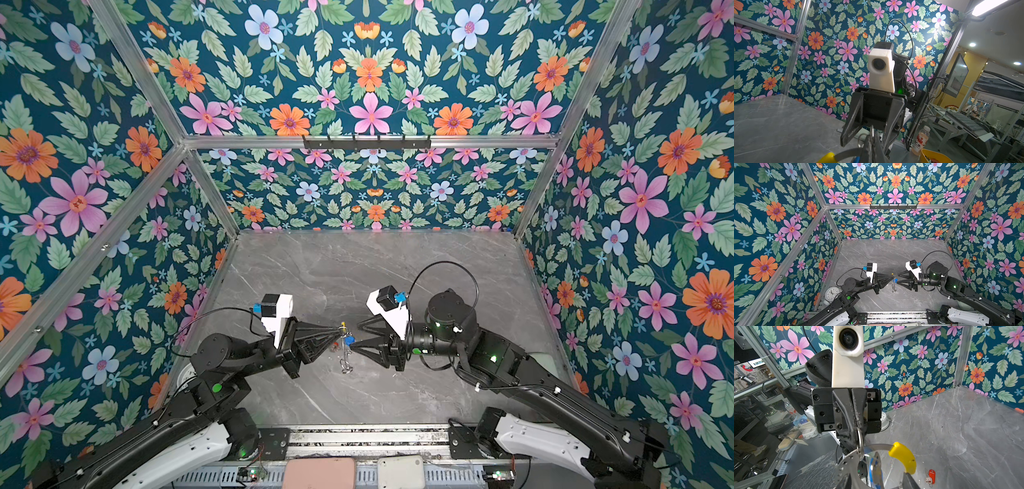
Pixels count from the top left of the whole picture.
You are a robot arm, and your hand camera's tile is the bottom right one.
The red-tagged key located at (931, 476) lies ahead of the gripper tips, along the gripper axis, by 193 millimetres.
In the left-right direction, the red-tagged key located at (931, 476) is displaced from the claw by 199 millimetres to the right.
